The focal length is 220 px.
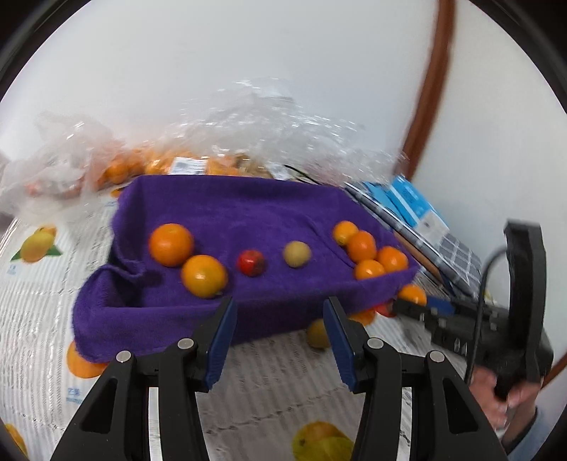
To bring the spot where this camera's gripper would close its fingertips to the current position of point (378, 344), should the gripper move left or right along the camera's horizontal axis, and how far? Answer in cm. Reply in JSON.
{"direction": "right", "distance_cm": 3.9}

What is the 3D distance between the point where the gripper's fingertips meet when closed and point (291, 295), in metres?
0.02

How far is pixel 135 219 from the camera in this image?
0.19m

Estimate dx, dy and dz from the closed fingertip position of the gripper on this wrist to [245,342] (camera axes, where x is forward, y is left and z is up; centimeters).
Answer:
(1.9, 2.5, -3.7)

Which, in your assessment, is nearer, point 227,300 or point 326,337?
point 227,300

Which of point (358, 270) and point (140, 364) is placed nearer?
point (140, 364)

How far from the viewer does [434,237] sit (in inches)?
13.92

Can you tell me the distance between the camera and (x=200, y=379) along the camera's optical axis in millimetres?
61

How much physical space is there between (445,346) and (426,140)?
2.278 feet

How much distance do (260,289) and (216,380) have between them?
12.2 centimetres

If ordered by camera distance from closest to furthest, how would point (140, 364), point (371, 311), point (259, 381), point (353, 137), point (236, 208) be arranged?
point (140, 364), point (259, 381), point (371, 311), point (236, 208), point (353, 137)

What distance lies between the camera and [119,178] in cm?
26.5

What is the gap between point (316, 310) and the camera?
0.16m

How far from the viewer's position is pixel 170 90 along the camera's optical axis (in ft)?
0.95

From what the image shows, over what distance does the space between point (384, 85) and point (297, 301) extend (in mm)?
628

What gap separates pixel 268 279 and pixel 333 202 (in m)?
0.20

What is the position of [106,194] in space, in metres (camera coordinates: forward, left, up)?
(0.237, 0.253, 0.075)

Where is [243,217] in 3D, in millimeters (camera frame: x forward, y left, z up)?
(269, 45, 35)

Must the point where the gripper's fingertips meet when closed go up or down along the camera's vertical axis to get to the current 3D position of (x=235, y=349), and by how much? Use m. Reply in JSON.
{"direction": "down", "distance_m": 0.041}

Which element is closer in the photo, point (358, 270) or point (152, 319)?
point (152, 319)

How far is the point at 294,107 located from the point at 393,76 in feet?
1.14

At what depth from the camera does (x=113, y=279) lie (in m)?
0.12

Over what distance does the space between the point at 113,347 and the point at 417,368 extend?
0.17 meters

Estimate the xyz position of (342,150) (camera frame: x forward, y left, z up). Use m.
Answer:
(0.467, -0.149, 0.226)

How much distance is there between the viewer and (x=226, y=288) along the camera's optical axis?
18.0 centimetres

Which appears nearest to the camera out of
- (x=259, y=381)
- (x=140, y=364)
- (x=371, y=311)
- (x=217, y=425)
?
(x=140, y=364)

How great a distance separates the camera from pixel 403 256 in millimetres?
239
